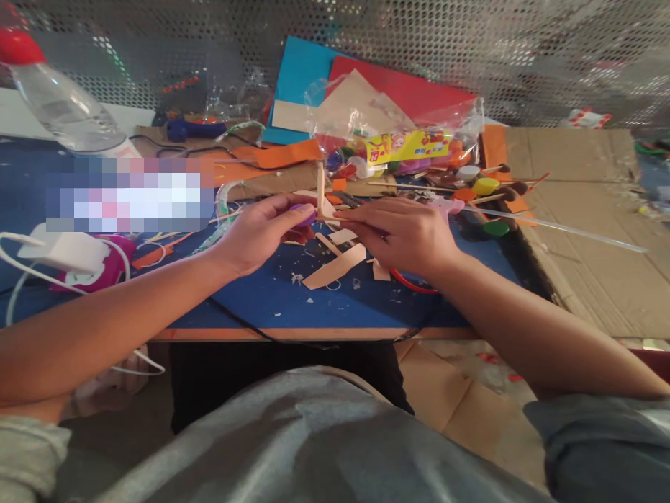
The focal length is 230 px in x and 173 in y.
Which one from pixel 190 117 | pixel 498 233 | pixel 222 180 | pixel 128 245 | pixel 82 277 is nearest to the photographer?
pixel 82 277

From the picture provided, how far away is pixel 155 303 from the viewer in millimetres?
189

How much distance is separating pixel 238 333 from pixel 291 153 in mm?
372

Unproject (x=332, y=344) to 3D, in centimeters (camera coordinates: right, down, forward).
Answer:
(-0.6, 17.1, 31.4)

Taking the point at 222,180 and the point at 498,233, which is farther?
the point at 498,233

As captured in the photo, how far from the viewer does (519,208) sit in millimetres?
468

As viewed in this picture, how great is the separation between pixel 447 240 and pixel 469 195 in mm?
234

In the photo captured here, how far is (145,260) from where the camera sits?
27.1 centimetres

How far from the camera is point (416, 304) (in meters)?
0.319

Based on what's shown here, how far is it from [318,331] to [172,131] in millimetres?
515

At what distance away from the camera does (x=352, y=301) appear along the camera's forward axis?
0.301 meters

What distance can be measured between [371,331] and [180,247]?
11.67 inches

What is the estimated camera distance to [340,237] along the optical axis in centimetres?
35.3

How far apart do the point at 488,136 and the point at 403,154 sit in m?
0.216

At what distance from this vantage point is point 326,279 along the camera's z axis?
0.306 m

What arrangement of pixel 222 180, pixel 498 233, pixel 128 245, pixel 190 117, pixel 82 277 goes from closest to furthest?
pixel 82 277
pixel 128 245
pixel 222 180
pixel 498 233
pixel 190 117

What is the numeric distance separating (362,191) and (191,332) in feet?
1.252

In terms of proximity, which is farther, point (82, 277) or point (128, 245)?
point (128, 245)

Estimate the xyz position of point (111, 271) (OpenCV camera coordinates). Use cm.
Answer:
(-26.7, 3.2, 22.9)

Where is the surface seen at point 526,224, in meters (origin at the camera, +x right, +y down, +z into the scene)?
(0.307, -0.056, 0.441)

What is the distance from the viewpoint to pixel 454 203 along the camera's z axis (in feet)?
1.321

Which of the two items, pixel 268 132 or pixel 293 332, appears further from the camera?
pixel 268 132

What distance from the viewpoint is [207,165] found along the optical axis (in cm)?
33.4
